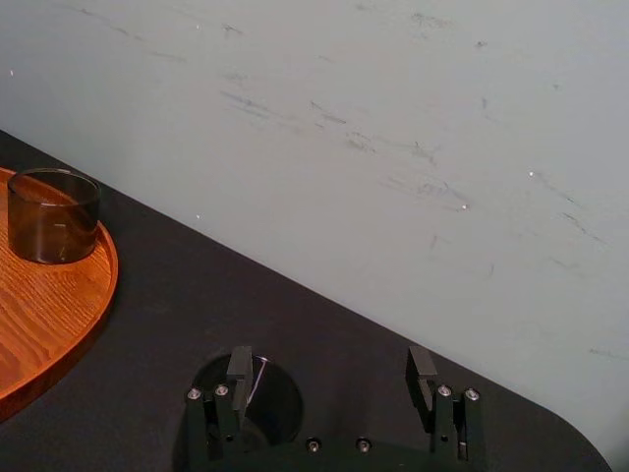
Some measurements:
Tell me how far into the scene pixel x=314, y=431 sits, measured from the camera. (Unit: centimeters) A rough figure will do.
Roughly 28 cm
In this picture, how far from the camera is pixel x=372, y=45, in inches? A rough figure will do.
Roughly 14 in
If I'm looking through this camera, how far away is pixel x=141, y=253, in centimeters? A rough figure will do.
Roughly 39 cm
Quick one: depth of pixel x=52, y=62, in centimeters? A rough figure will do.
Roughly 46 cm
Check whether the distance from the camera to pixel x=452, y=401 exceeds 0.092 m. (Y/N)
Y
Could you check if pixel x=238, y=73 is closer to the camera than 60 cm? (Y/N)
Y
